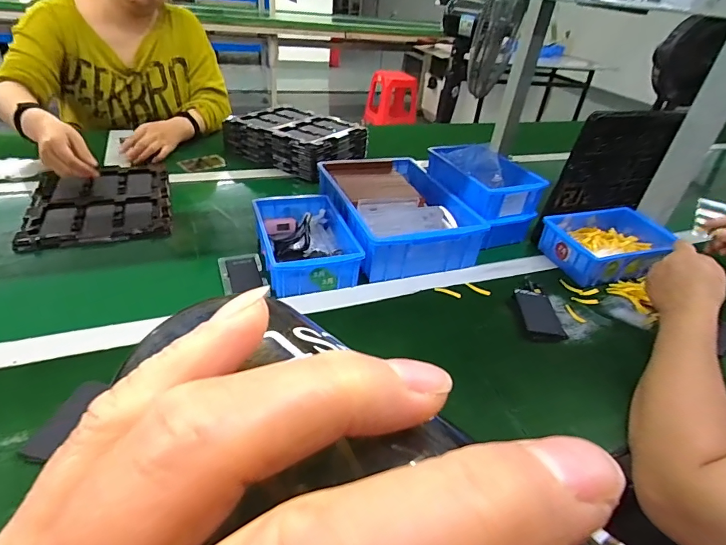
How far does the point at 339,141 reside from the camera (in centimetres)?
97.8

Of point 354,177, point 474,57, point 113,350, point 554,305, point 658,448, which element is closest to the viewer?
point 658,448

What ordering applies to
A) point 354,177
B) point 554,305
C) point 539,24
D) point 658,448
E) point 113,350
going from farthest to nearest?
point 539,24 → point 354,177 → point 554,305 → point 113,350 → point 658,448

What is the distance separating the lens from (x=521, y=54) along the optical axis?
1.048m

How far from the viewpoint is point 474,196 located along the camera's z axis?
736mm

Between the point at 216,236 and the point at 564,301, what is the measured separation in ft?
1.925

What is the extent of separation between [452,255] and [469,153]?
0.260 m

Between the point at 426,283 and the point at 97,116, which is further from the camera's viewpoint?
the point at 97,116

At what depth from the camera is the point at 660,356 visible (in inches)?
21.52

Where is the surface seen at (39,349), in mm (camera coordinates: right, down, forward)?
(-369, 88, 484)

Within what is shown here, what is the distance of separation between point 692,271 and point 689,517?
1.021 ft

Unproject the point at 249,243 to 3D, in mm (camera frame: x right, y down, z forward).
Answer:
(-192, -50, 718)

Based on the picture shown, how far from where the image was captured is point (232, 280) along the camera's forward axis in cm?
62.2

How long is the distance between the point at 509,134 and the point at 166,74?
0.915 m

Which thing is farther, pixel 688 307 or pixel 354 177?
pixel 354 177

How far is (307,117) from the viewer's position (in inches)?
43.28

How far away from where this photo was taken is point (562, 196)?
2.657 ft

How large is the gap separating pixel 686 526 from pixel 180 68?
131.6 centimetres

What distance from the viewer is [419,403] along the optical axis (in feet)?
0.250

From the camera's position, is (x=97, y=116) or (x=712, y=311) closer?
(x=712, y=311)

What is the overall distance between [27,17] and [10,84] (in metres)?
0.191

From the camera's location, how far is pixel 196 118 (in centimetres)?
107.8

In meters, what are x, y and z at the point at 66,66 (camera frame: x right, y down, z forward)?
(-0.689, -0.480, 0.988)
